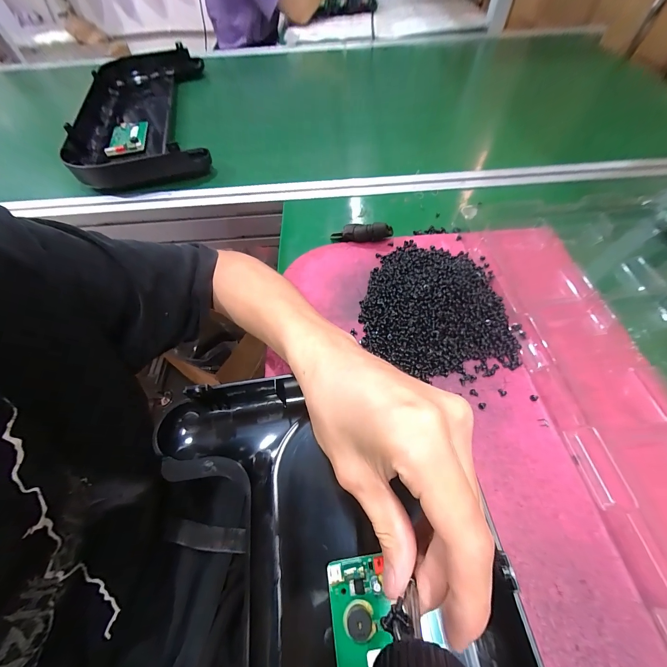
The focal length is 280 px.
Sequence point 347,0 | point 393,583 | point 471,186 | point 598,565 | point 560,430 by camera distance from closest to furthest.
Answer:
1. point 393,583
2. point 598,565
3. point 560,430
4. point 471,186
5. point 347,0

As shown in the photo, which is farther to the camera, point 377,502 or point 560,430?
point 560,430

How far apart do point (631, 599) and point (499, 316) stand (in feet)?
0.650

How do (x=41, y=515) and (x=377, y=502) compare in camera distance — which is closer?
(x=377, y=502)

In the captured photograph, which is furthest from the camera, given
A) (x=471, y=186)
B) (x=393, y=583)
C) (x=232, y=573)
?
(x=471, y=186)

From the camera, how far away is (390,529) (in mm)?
134

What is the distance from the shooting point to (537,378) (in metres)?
0.244

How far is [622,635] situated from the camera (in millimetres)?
163

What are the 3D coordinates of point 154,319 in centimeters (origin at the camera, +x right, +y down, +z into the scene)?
(-16.3, -1.3, 25.9)

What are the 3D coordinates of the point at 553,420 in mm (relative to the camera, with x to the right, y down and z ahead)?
(174, 69, 226)

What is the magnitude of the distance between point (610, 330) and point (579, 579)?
21.1 centimetres

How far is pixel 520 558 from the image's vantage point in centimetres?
18.2

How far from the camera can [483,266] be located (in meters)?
0.302

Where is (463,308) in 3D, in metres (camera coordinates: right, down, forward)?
(0.119, -0.023, 0.260)

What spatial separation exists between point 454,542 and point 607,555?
0.170 metres

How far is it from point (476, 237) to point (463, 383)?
0.183 m

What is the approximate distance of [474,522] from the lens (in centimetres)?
9.9

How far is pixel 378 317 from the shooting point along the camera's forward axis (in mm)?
271

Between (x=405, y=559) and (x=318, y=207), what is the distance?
0.382m

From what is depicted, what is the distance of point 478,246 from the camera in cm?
31.6

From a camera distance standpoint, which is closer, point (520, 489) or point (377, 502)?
point (377, 502)

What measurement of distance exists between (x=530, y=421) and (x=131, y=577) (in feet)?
1.293

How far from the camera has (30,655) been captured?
19.2cm
